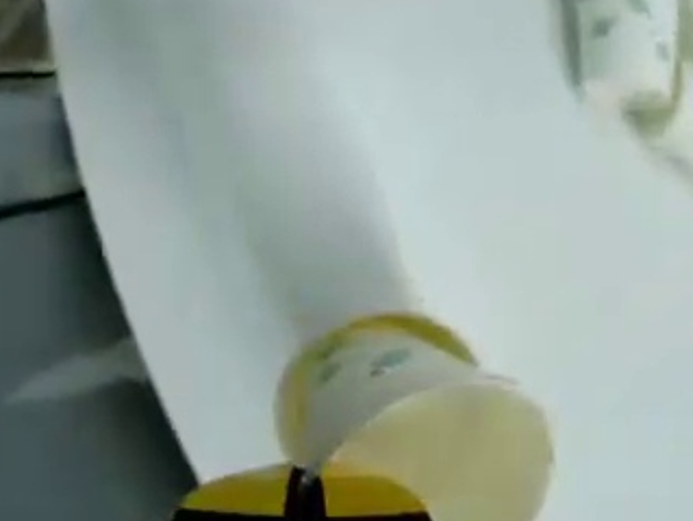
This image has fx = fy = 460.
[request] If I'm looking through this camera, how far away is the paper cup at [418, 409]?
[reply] 0.096 m
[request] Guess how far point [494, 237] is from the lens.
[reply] 0.231 m
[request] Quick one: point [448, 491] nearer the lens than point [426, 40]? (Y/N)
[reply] Y
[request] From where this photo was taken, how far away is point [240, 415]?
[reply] 0.231 m
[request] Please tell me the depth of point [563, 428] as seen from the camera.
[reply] 0.233 m
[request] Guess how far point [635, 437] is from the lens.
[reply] 0.234 m
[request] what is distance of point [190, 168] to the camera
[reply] 0.229 m
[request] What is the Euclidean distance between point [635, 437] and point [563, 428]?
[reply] 0.060 m
